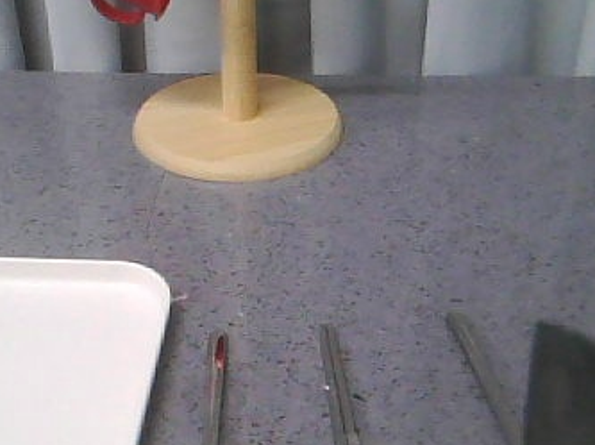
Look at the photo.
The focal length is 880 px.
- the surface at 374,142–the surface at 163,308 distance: 231 millimetres
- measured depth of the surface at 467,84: 693 millimetres
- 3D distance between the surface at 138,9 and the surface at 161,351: 248 millimetres
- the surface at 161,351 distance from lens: 437 millimetres
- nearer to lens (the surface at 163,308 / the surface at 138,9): The surface at 163,308
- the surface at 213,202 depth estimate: 548 millimetres
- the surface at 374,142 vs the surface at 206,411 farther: The surface at 374,142
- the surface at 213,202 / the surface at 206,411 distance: 176 millimetres
